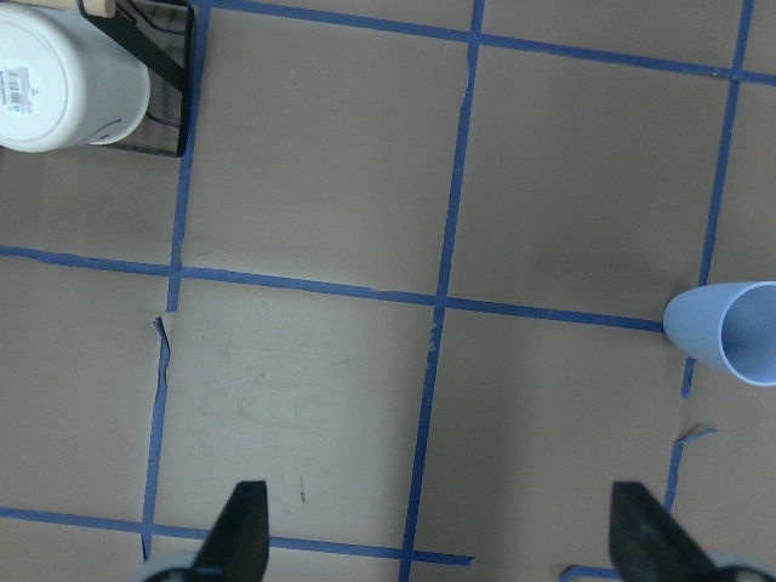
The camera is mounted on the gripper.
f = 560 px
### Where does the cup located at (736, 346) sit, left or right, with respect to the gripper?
right

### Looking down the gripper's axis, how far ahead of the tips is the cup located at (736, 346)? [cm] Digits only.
31.7

